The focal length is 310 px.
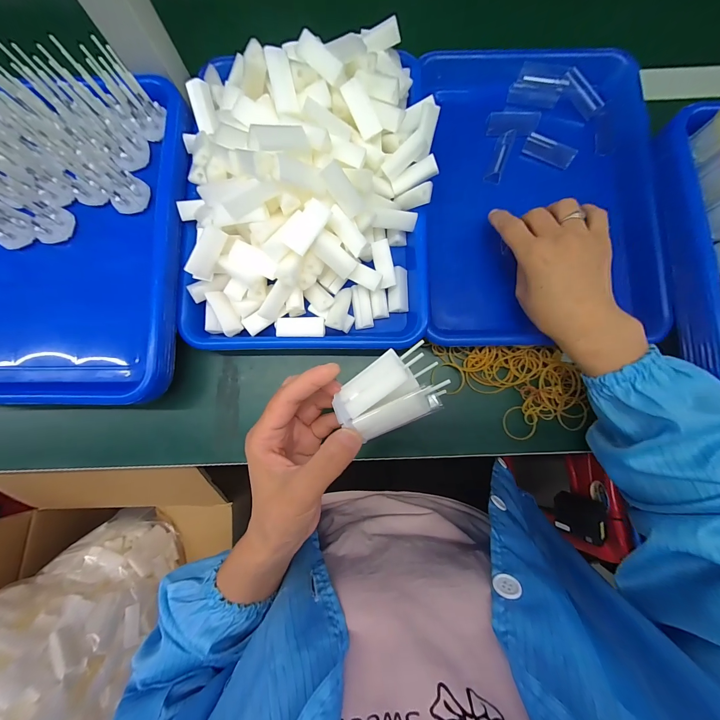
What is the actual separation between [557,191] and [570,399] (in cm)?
23.0

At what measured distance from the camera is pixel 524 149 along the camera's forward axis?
13.84 inches

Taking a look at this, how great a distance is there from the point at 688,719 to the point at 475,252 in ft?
1.17

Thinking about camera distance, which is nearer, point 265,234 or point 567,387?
point 265,234

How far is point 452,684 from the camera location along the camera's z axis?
0.18 m

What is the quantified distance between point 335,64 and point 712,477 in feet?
1.41

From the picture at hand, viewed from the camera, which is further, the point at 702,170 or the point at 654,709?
the point at 702,170

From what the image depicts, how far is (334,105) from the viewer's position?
0.918 ft

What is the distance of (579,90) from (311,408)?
45.7 centimetres

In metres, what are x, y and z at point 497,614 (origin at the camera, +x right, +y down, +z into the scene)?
(0.098, 0.182, 0.221)

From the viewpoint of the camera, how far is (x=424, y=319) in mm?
299

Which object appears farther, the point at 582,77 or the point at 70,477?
the point at 70,477

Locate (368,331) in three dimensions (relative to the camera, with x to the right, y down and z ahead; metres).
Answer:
(0.008, -0.029, 0.321)

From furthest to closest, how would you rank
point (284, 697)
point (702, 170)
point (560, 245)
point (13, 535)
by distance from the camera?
1. point (13, 535)
2. point (702, 170)
3. point (560, 245)
4. point (284, 697)

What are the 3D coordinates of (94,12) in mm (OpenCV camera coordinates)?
(-232, -304, 271)

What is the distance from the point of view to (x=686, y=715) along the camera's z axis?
0.577 feet

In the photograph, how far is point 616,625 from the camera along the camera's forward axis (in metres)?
0.23

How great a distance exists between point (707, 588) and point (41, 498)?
0.83 m

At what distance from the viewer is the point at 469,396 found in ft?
1.15

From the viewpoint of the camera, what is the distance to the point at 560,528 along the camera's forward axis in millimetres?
612

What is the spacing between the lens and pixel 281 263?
0.897 feet

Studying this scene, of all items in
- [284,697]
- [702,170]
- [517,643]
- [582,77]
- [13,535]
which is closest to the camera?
[284,697]

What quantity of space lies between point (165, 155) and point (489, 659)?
0.49m
